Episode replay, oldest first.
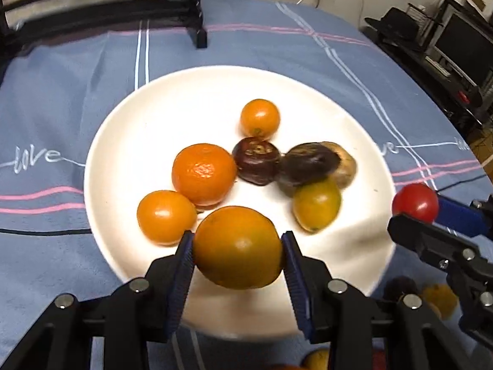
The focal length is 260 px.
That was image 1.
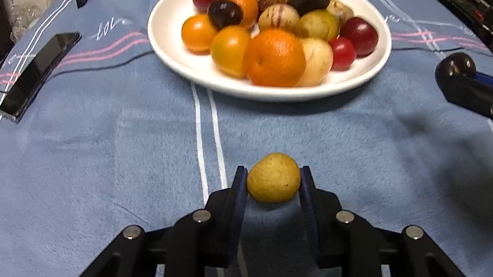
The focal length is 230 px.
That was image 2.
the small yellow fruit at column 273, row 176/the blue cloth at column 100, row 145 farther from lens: The blue cloth
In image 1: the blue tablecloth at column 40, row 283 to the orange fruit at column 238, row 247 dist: 6 inches
